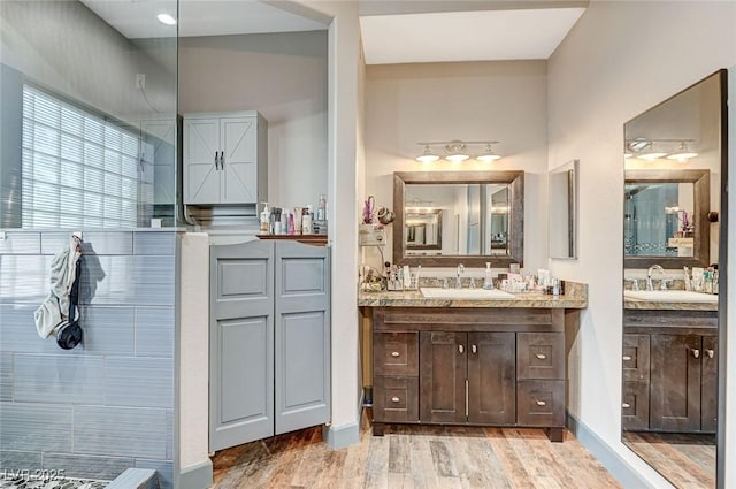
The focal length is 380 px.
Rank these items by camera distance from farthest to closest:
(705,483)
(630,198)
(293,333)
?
(293,333) > (630,198) > (705,483)

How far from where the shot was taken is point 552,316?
2590mm

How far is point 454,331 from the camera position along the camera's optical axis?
8.65ft

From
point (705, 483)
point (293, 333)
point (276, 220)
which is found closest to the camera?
point (705, 483)

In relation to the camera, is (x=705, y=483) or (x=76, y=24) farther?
(x=76, y=24)

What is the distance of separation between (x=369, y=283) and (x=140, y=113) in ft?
6.23

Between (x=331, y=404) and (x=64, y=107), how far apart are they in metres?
2.46

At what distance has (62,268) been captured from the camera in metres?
1.86

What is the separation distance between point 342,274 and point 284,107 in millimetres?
1598

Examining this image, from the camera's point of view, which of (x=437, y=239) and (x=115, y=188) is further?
(x=437, y=239)

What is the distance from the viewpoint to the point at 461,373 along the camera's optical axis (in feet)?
8.61

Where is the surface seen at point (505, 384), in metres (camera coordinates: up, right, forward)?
(-0.95, 0.93, 2.60)

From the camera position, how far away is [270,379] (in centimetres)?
233

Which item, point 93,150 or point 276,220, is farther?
point 276,220

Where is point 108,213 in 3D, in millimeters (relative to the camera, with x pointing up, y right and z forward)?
(164, -1366, 2023)

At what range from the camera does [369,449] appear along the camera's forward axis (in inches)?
97.5

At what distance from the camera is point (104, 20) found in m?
2.64

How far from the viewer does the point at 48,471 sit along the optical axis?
1.94m

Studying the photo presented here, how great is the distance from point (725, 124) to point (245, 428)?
106 inches

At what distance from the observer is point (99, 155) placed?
2.20 meters

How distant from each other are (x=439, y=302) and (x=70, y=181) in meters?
2.33

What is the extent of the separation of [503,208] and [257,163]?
2067 mm

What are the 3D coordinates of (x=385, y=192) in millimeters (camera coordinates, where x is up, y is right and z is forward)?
(447, 154, 3320)
